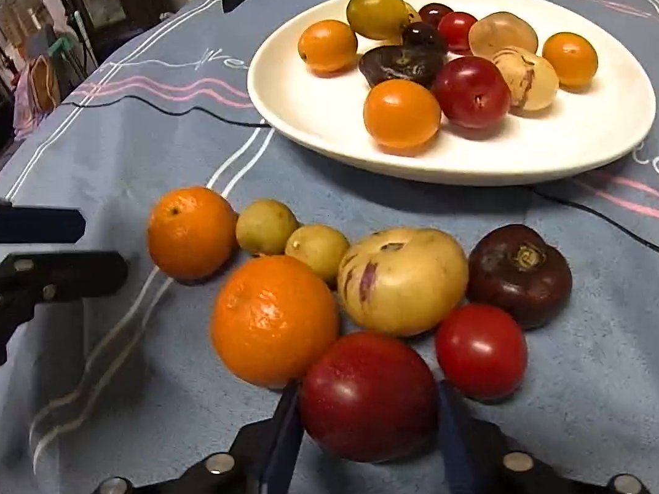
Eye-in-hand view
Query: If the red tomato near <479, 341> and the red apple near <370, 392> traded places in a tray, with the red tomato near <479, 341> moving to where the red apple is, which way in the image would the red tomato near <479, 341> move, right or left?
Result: left
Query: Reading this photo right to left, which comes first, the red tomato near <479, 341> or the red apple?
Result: the red tomato
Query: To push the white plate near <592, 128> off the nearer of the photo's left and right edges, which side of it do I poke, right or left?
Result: left
